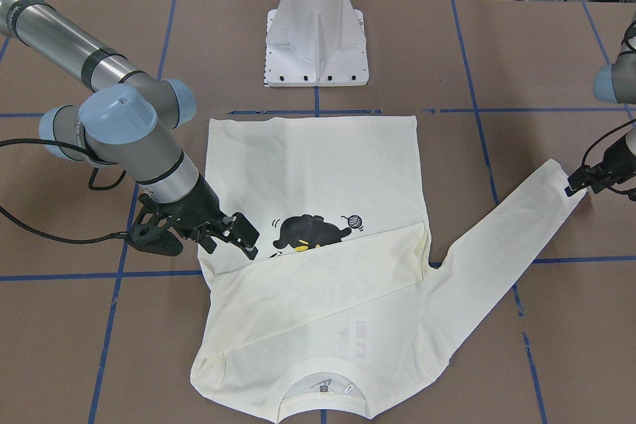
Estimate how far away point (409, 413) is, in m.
0.729
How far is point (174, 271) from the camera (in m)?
0.818
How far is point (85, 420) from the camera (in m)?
0.702
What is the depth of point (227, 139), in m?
0.953
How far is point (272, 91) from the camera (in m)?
1.018
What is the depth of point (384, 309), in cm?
80.1
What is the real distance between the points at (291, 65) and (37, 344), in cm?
80.8
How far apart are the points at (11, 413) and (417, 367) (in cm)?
71.5
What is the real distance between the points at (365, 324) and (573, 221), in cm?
52.7
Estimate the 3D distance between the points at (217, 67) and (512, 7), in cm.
86.1
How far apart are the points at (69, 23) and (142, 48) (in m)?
0.414
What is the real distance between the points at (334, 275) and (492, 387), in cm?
36.2
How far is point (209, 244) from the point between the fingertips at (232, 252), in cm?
4.5
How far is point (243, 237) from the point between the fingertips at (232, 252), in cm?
10.2
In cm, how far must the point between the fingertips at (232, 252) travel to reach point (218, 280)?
12.1
